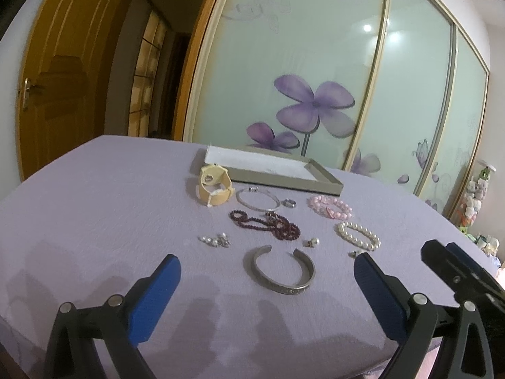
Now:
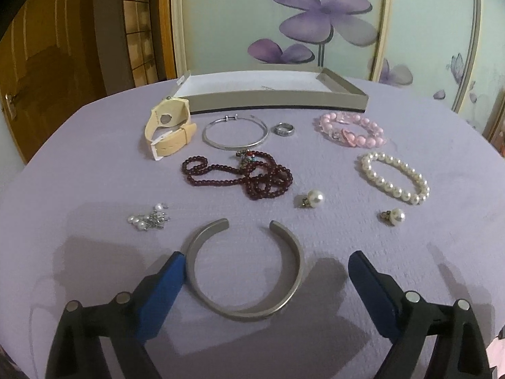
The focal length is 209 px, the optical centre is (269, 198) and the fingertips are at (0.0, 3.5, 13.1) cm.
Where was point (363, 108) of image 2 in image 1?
[339, 193]
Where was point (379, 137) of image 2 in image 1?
[348, 213]
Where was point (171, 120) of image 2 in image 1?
[211, 180]
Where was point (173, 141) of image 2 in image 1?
[222, 196]
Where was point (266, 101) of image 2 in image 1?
[275, 182]
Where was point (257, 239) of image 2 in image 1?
[287, 258]
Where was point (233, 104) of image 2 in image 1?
[254, 180]
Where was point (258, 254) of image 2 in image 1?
[289, 265]
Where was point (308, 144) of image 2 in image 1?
[305, 214]
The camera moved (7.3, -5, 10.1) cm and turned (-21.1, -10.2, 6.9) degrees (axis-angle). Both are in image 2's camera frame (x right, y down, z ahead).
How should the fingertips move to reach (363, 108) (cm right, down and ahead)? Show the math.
Match in image 1: (339, 193)
Lens distortion: too large to triangulate
Depth ≈ 27.3 cm
Right of the camera ≈ 14.4 cm
Down from the camera ≈ -13.7 cm
Offset = (right, down, depth) - fingertips = (14.4, -13.7, 27.3) - (0.0, 3.5, 13.1) = (14.4, -17.2, 14.2) cm
Between the fingers? no
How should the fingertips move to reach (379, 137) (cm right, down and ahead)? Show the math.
Match in image 1: (348, 213)
Lens distortion: too large to triangulate
Depth ≈ 21.3 cm
Right of the camera ≈ 12.9 cm
Down from the camera ≈ -7.2 cm
Offset = (right, down, depth) - fingertips = (12.9, -7.2, 21.3) - (0.0, 3.5, 13.1) = (12.9, -10.7, 8.2) cm
Between the fingers? no
